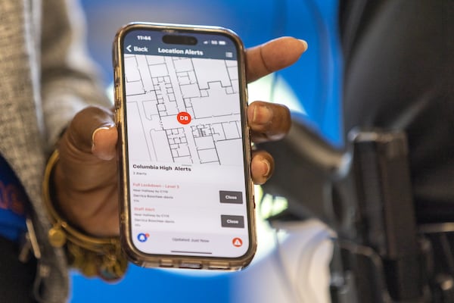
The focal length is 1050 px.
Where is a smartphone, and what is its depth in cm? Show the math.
Position in the image: (184, 148)
Endpoints: (172, 25), (195, 268)
Size in pixels = √((195 − 172)² + (268 − 25)²) = 244 px
True size ≈ 15.0 cm
Depth = focal length × true size ÷ size in pixels = 1050 × 15.0 ÷ 244 = 64.5 cm
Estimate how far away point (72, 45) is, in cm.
83.4
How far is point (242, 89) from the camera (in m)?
0.666
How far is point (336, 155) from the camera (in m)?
0.878
